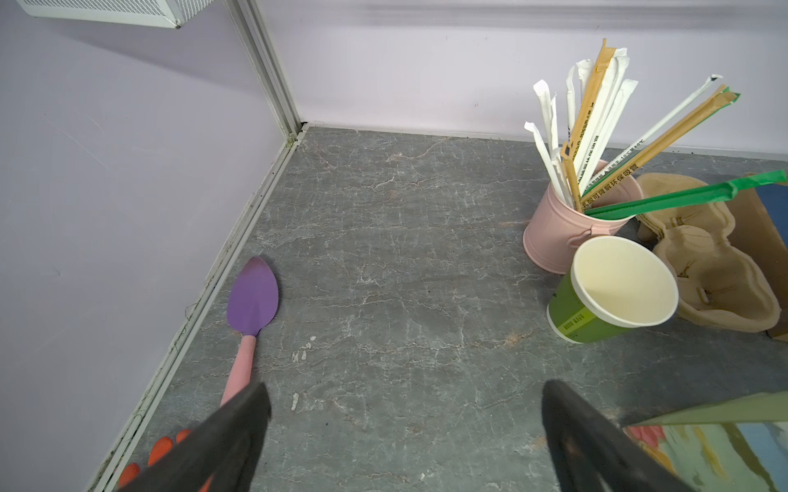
To tap the green paper cup seen at (x=617, y=292) on the edge nearest to the gripper, which edge should the gripper aim for, left or right as seen by the camera?
=> left
If a horizontal line sweeps up the photo from its bottom edge, which would it touch first, the purple spatula seen at (x=253, y=303) or the pink cup seen at (x=559, y=229)?
=> the purple spatula
If the robot grabbed the purple spatula seen at (x=253, y=303) when it meant to grab the green paper cup seen at (x=617, y=292), did it err to the left or right?
=> left
To move the pink cup seen at (x=559, y=229) to the centre of the picture, should it be slid left or right?
=> left
To slide the pink cup seen at (x=559, y=229) to the horizontal centre of the photo, which way should it move, right or left?
=> left
To bring the purple spatula seen at (x=253, y=303) to the middle of the view, should the viewport pan right or left?
=> left
